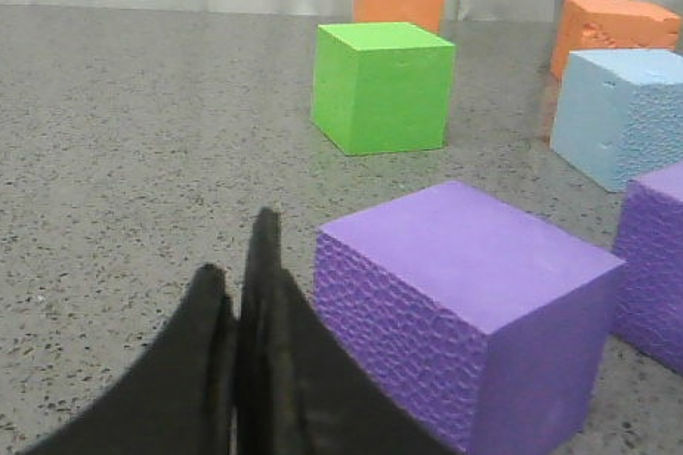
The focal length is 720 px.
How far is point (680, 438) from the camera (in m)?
0.217
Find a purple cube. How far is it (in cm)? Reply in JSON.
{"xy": [475, 309], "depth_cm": 17.4}
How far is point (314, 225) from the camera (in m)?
0.332
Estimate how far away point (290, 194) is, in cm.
36.1
